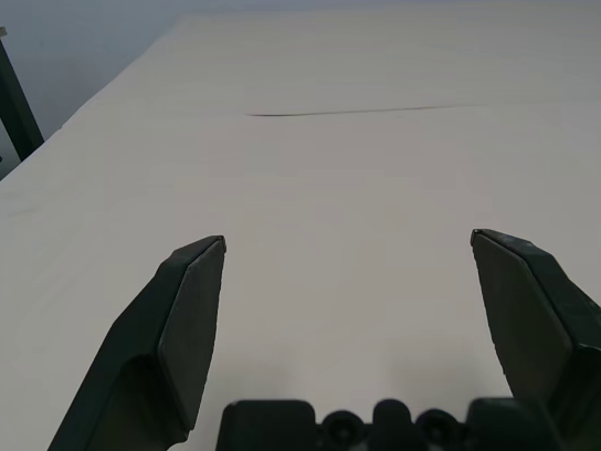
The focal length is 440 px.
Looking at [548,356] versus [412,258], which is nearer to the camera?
[548,356]

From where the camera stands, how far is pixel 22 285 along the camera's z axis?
0.217 meters

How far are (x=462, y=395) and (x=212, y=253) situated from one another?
10.9 centimetres

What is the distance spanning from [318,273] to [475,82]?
331 millimetres

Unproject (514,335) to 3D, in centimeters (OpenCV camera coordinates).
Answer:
(4.8, 2.5, 9.6)

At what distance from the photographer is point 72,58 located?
92.0 cm

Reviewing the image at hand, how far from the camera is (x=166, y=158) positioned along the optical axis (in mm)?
331

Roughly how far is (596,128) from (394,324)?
28.2cm

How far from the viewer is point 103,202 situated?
280mm

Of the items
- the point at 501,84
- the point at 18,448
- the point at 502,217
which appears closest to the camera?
the point at 18,448

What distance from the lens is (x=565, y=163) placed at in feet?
0.994

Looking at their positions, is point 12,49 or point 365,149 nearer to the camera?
point 365,149

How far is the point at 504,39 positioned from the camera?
56.1 cm

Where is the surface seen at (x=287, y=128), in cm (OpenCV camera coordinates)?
(-1.1, -8.1, 36.9)

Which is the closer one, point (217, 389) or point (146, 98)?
point (217, 389)

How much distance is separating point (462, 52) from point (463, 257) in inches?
15.49

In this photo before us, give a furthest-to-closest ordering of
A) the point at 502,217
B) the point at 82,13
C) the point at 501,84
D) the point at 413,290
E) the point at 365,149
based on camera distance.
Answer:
the point at 82,13, the point at 501,84, the point at 365,149, the point at 502,217, the point at 413,290

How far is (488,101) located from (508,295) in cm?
35.5

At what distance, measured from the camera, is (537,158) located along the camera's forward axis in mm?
310

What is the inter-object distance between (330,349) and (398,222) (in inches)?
3.92

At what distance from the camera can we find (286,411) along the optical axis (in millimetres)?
66

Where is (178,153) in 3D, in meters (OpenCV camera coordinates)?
(-0.093, -0.056, 0.337)

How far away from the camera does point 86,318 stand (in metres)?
0.197
